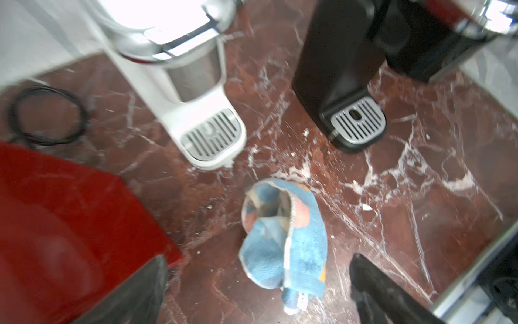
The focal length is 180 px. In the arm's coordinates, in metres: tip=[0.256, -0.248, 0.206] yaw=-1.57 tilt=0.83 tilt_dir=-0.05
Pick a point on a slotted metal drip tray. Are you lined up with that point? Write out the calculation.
Slotted metal drip tray: at (213, 136)
Going straight down, the gripper lands at: (252, 246)
Error right in the image ~ -0.068 m
Error up in the image ~ 0.163 m
Image right, in the arm's axes = (cos(yaw), sin(yaw)) = (cos(-1.57), sin(-1.57)) = (0.001, -1.000)
Image up, in the arm's axes = (-sin(yaw), cos(yaw)) = (1.000, 0.001)
Move = error right * image right + error up * image up = -0.068 * (0.001, -1.000) + 0.163 * (1.000, 0.001) = (0.163, 0.068) m
New position = tip + move = (0.256, -0.248) + (0.163, 0.068) = (0.419, -0.180) m
Distance to move = sqrt(0.163**2 + 0.068**2) = 0.177 m
Lined up (within 0.02 m)? 0.177 >= 0.02, so no
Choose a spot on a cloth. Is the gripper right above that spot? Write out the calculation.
Cloth: at (292, 232)
Going straight down, the gripper lands at: (252, 246)
Error right in the image ~ 0.044 m
Error up in the image ~ 0.015 m
Image right, in the arm's axes = (cos(yaw), sin(yaw)) = (cos(-1.57), sin(-1.57)) = (0.001, -1.000)
Image up, in the arm's axes = (-sin(yaw), cos(yaw)) = (1.000, 0.001)
Move = error right * image right + error up * image up = 0.044 * (0.001, -1.000) + 0.015 * (1.000, 0.001) = (0.015, -0.044) m
New position = tip + move = (0.256, -0.248) + (0.015, -0.044) = (0.271, -0.292) m
Distance to move = sqrt(0.015**2 + (-0.044)**2) = 0.046 m
Lined up (within 0.02 m)? 0.046 >= 0.02, so no
